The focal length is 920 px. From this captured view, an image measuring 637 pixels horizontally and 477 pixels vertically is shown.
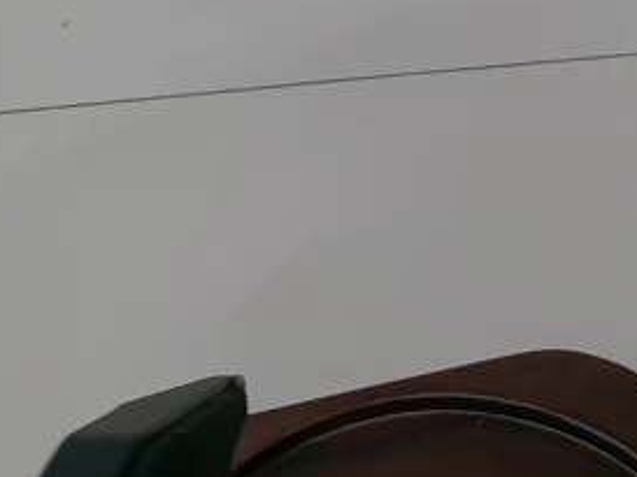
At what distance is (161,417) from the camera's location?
8.2 centimetres

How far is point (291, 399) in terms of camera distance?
164 mm

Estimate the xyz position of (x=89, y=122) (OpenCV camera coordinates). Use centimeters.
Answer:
(-5.1, -2.6, 22.0)

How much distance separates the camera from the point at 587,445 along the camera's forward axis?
136mm

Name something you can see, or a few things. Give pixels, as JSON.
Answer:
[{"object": "tray", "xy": [514, 461]}]

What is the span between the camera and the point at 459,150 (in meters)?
0.20

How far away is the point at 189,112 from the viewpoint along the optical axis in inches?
8.66

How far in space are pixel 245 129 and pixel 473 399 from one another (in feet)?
0.31

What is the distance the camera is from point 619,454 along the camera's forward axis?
13.4cm

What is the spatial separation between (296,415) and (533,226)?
0.214 feet

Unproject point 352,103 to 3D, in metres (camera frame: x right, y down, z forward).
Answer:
(0.008, -0.031, 0.216)

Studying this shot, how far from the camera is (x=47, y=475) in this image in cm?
7.3

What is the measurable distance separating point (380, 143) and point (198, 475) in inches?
5.14

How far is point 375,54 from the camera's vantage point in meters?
0.23
